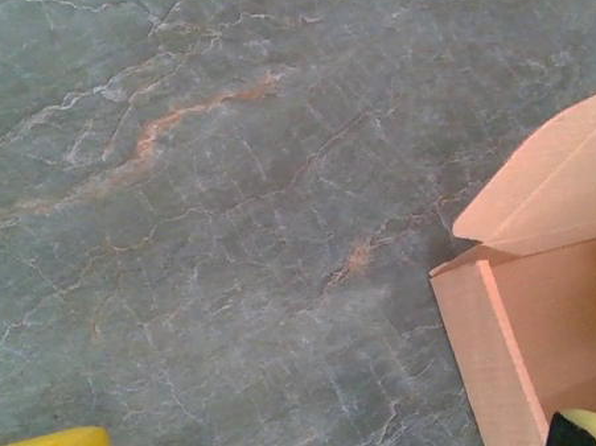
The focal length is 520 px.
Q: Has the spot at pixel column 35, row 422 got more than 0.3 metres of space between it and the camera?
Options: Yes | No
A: No
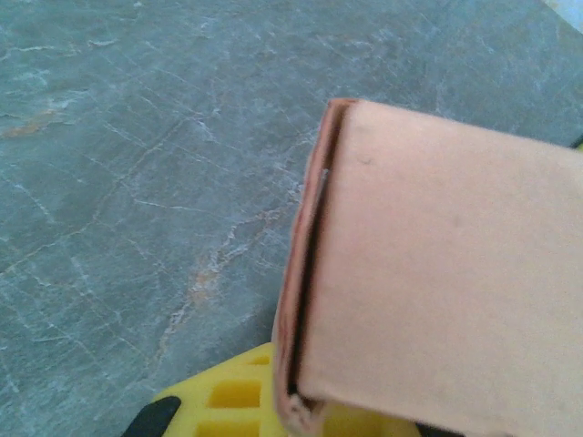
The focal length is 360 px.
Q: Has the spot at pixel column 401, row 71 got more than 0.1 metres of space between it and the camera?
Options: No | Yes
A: Yes
